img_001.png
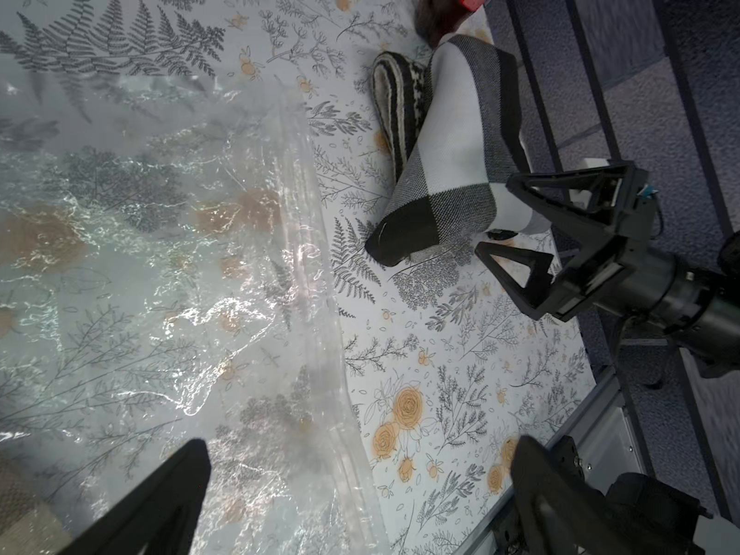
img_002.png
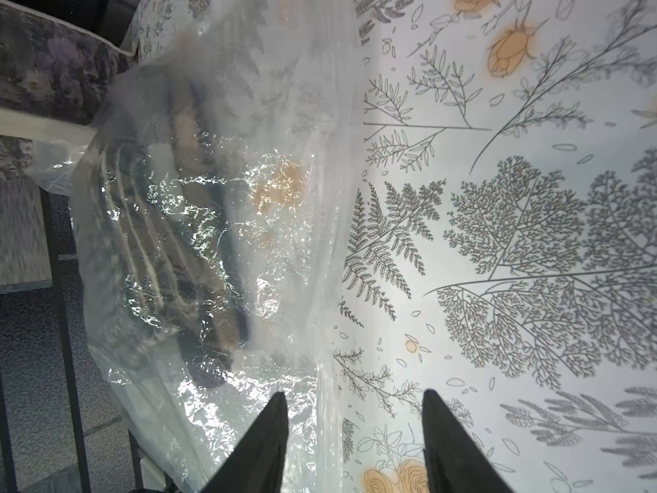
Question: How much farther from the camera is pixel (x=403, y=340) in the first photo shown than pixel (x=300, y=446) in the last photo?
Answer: 8.9 cm

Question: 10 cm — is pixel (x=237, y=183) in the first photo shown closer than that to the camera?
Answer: No

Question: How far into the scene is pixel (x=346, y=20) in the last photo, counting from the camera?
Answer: 19.5 cm

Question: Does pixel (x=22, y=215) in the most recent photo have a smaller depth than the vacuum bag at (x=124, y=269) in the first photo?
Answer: No

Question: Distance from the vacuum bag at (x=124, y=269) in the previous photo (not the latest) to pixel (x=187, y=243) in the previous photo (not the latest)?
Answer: 4.4 cm

